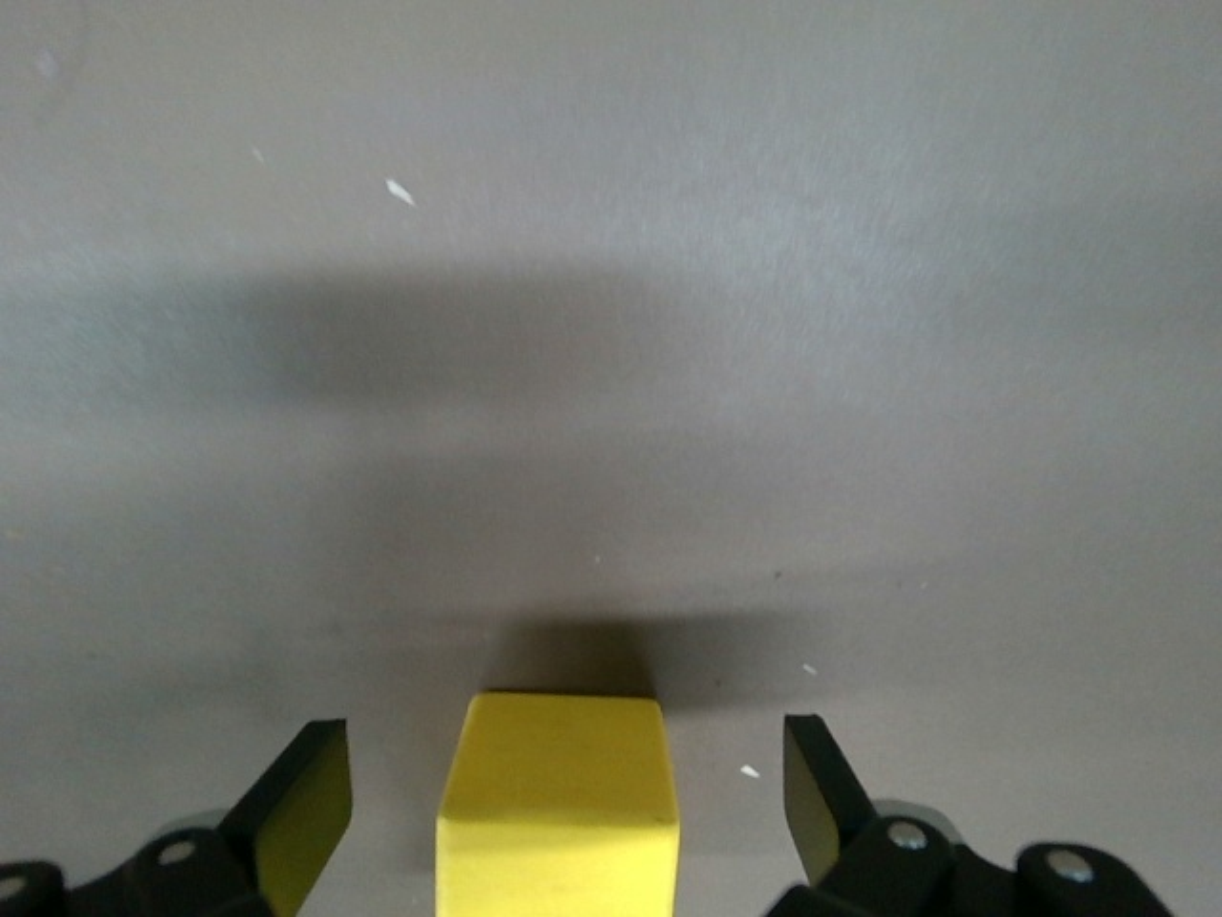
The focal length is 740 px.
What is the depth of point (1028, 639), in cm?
19.2
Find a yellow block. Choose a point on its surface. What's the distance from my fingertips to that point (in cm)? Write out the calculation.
Where the fingertips would meet: pixel (566, 730), depth ≈ 16.4 cm
Yellow block: pixel (558, 805), depth ≈ 15.2 cm
Ahead = object depth − fingertip depth = 15.2 − 16.4 = -1.2 cm
Right of the fingertips ≈ -0.1 cm
Down from the fingertips ≈ 1.1 cm
Straight-line distance = √(ahead² + right² + down²) = √((-1.2)² + (-0.1)² + 1.1²) = 1.6 cm
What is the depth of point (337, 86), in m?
0.158
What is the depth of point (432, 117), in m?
0.160
